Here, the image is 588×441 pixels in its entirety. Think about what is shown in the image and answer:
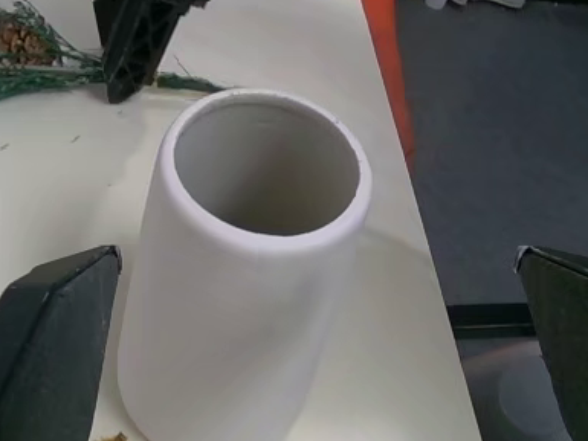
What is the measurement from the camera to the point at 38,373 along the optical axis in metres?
0.066

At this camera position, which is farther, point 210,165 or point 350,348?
point 350,348

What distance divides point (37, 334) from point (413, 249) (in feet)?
0.876

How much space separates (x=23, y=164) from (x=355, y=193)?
8.32 inches

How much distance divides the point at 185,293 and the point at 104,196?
0.162 metres

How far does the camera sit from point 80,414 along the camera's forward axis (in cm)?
8.1

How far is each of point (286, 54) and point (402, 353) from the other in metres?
0.217

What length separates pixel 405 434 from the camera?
0.256m

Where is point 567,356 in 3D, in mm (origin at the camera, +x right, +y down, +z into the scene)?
(40, 20, 91)

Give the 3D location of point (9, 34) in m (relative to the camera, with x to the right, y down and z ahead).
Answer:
(-0.153, -0.100, 0.314)

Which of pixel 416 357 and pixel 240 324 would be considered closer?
pixel 240 324

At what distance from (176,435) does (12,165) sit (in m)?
0.171

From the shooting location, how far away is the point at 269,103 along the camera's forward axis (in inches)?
7.07

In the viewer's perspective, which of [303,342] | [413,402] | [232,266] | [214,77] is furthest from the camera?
[214,77]

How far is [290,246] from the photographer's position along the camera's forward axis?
14.8cm

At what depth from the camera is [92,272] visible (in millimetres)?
86

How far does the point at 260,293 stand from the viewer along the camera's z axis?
15.6 cm

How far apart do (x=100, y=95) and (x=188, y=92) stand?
52 millimetres

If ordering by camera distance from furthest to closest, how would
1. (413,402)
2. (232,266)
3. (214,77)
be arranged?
1. (214,77)
2. (413,402)
3. (232,266)

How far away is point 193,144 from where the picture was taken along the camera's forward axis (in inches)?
6.89

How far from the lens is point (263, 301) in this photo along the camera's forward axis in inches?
6.27

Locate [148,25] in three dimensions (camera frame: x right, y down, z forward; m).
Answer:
(-0.069, -0.093, 0.283)
